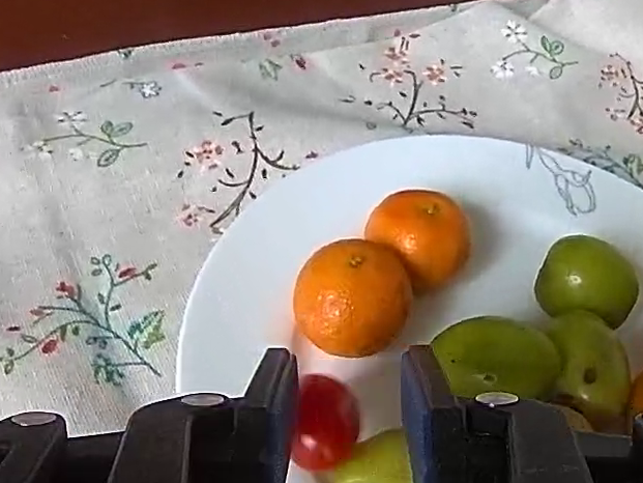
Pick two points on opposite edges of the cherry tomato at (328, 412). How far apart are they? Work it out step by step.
True size ≈ 2.4 cm
Edges: (322, 471), (332, 377)
Size in pixels = sqrt((332 - 322)^2 + (471 - 377)^2) = 95 px
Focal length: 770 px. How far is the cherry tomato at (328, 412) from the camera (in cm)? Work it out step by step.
Depth = focal length * true size / size in pixels = 770 * 2.4 / 95 = 19.5 cm
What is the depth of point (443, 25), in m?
0.35
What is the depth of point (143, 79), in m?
0.28
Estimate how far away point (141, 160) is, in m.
0.26
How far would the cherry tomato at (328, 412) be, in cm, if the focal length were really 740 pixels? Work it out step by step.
Depth = focal length * true size / size in pixels = 740 * 2.4 / 95 = 18.7 cm
